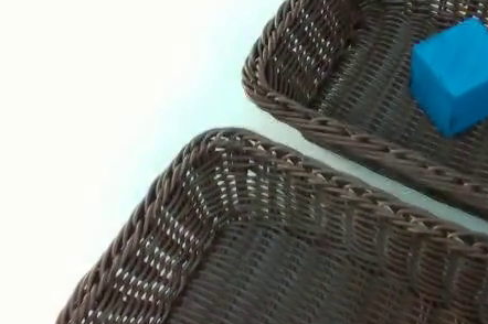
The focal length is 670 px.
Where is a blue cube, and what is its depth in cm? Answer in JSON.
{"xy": [464, 73], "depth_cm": 43.1}
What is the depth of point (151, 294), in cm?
42.8
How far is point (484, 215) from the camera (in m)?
0.424
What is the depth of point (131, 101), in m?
0.534
